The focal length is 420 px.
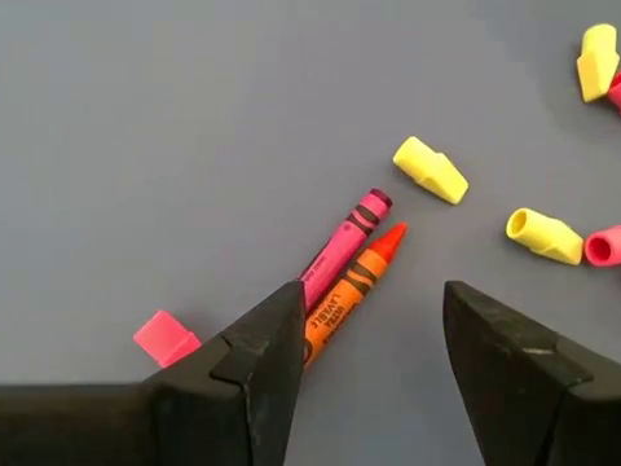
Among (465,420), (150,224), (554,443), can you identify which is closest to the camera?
(554,443)

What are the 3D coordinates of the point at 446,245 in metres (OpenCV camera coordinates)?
(0.042, 0.004, 0.128)

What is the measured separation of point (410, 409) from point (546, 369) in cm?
6.2

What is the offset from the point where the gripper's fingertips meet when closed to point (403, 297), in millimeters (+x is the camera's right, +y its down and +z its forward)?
(10, 1, 16)

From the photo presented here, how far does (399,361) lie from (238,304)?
5.0 cm

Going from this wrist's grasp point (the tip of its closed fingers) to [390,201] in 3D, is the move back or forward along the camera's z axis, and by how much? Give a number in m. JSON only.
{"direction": "forward", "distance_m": 0.019}

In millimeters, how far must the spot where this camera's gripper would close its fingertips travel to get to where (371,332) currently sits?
18

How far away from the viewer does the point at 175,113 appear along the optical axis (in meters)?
0.145

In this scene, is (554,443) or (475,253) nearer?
(554,443)

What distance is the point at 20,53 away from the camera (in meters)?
0.155

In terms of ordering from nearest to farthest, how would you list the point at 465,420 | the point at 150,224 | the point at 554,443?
the point at 554,443 → the point at 465,420 → the point at 150,224

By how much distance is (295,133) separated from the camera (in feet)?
0.462

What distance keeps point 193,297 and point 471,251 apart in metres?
0.085

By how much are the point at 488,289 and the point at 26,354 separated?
137 millimetres

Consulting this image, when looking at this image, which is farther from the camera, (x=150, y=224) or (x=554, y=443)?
(x=150, y=224)

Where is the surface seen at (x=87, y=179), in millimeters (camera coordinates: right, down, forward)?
(-72, -17, 140)

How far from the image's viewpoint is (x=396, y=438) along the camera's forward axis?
0.114 m

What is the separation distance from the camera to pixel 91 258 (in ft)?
0.437

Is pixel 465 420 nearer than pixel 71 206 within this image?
Yes

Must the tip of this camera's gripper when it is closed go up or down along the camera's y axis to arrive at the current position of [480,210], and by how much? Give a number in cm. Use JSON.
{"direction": "up", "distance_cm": 2.5}

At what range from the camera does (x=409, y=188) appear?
13.4 centimetres

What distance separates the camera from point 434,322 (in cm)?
12.2

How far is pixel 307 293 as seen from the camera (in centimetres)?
12.0

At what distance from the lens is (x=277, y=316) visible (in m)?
0.082

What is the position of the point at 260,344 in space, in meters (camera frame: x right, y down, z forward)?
(-0.008, 0.018, 0.070)

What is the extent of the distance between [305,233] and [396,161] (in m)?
0.036

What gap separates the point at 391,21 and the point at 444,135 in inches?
1.92
